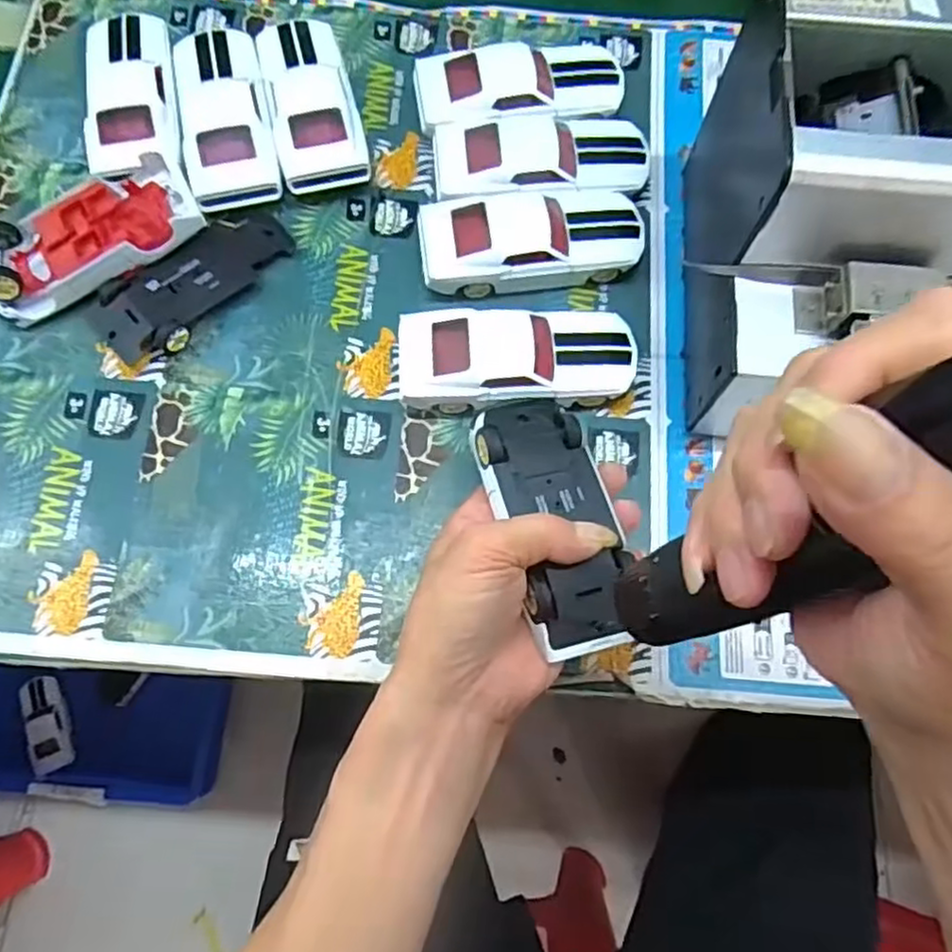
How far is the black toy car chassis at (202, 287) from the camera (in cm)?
41.1
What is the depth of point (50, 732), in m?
0.973
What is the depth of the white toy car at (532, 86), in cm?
44.9
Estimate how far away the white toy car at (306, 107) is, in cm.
44.3
